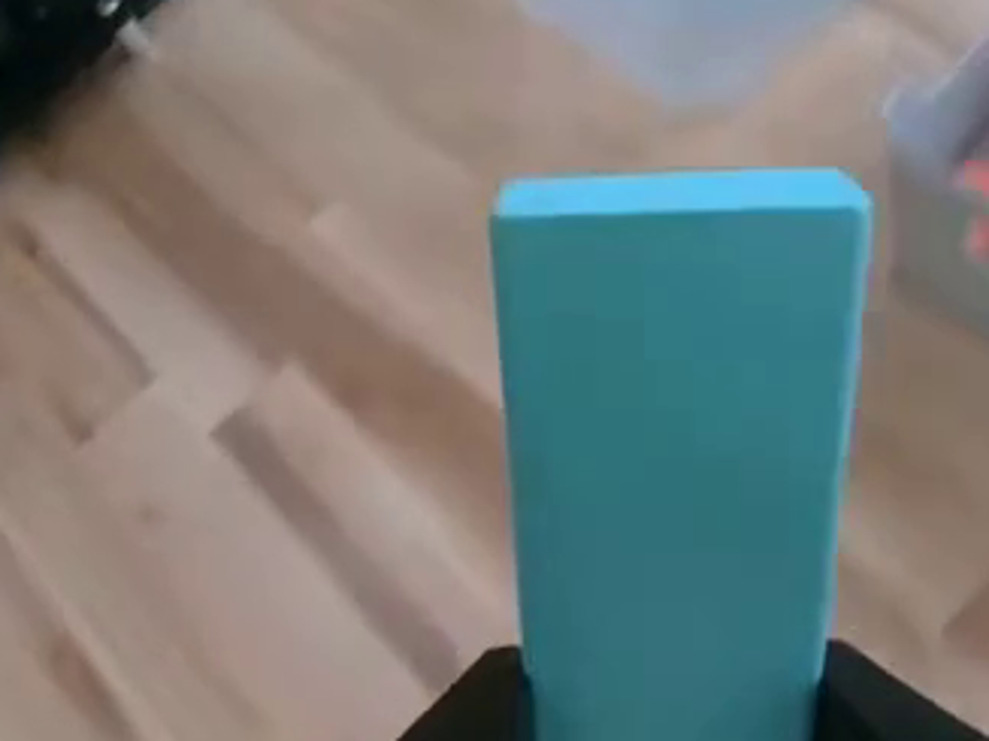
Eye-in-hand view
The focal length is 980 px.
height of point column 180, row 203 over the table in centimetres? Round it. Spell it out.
zero centimetres

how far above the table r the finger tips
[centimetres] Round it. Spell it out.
twenty-one centimetres

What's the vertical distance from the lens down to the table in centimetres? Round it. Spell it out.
thirty-two centimetres

